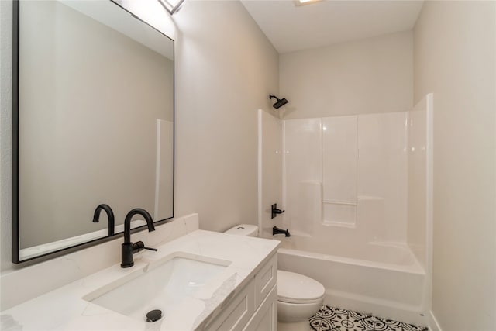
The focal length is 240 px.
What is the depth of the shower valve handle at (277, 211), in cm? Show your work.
Endpoints: (274, 203), (274, 218)
Actual span ≈ 17.0 cm
Span in the image = 218 - 203 = 15 px
Distance from the camera = focal length · actual span / span in the image = 240 · 17.0 / 15 = 272.0 cm
